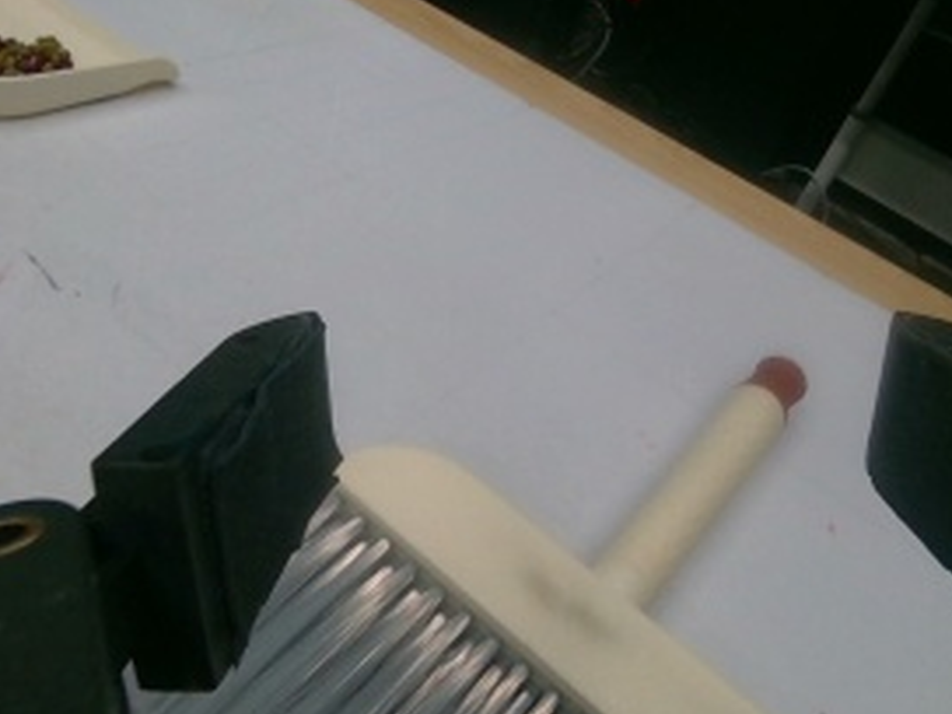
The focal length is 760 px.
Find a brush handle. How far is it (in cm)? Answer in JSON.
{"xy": [638, 565], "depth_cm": 22.5}
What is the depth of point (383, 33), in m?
0.484
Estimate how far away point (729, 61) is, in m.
1.794
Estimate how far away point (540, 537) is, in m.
0.209
